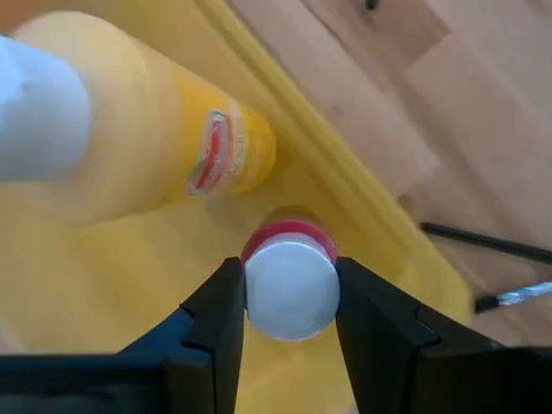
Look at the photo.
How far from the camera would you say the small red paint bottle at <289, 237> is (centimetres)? 10.5 cm.
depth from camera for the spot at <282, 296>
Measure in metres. 0.097 m.
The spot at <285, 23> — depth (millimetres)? 208 mm.
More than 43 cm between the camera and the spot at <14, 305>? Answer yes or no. No.
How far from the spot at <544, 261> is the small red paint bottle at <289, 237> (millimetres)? 160 mm.
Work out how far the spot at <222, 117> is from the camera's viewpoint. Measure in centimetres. 12.2 cm.
